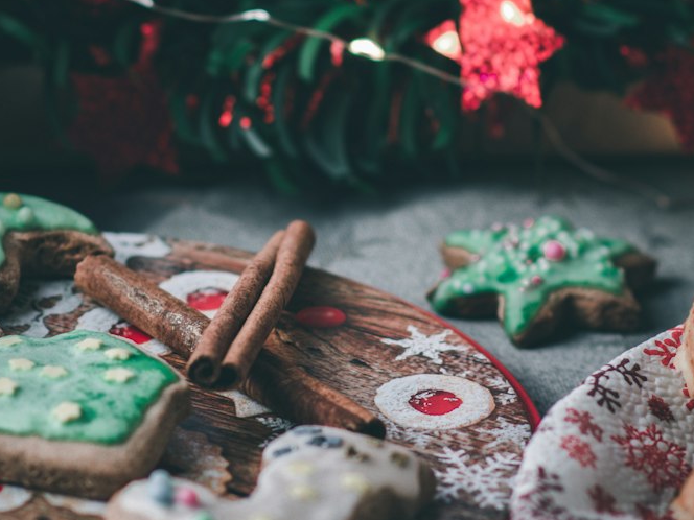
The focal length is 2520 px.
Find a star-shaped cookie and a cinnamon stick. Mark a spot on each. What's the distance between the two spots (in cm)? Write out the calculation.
Star-shaped cookie: at (540, 278), depth ≈ 66.2 cm
Cinnamon stick: at (187, 331), depth ≈ 62.1 cm
Difference in the image plane ≈ 9.2 cm
Depth difference = 66.2 - 62.1 = 4.1 cm
Total distance = √(difference in the image plane² + depth difference²) = √(9.2² + 4.1²) = 10.1 cm
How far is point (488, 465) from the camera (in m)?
0.58
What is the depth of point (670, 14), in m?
0.73
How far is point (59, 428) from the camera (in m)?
0.57
